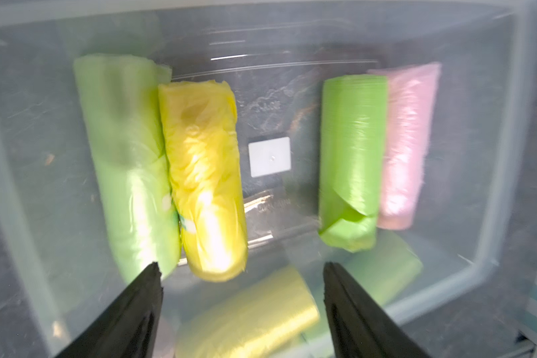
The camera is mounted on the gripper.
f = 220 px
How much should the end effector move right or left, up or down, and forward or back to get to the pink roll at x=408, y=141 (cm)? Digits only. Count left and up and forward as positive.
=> -14.5, 0.9, 11.3
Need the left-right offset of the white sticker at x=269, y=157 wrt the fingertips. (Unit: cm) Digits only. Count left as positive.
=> -2.7
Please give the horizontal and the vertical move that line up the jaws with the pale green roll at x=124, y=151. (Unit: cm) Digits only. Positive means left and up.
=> 6.6, 3.0
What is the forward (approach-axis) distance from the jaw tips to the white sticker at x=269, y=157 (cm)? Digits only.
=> 12.0
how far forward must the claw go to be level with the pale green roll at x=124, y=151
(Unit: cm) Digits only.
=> 5.3
